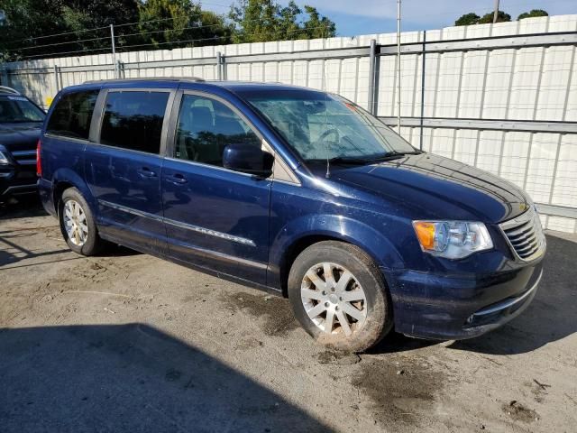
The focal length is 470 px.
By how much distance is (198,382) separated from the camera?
291cm

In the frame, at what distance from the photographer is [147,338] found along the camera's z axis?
343 cm

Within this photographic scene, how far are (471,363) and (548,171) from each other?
418 centimetres

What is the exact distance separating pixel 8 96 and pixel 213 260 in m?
6.74

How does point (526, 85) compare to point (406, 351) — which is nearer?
point (406, 351)

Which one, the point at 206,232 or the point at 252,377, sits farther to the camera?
the point at 206,232

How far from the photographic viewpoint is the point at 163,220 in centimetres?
406

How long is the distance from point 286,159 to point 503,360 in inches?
80.2

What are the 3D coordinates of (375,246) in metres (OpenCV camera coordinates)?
(0.54, 0.19, 2.94)

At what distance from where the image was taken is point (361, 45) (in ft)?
24.5

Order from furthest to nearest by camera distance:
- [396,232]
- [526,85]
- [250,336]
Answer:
[526,85] > [250,336] > [396,232]

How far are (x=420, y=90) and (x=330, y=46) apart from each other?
171 cm

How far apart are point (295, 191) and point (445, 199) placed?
988 mm

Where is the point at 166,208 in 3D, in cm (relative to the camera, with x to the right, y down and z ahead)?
(-104, -7, 400)

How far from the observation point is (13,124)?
780 centimetres

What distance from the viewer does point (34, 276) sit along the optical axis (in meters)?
4.61

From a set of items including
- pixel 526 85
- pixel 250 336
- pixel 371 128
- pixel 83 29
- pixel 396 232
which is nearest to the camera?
pixel 396 232

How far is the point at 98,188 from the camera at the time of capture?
4625mm

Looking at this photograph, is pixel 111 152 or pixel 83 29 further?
pixel 83 29

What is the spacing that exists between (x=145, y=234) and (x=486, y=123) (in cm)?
490

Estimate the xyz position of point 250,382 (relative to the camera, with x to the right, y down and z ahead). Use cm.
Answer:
(-24, 103, 292)

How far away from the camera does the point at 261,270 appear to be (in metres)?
3.52

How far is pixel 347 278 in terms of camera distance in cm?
310
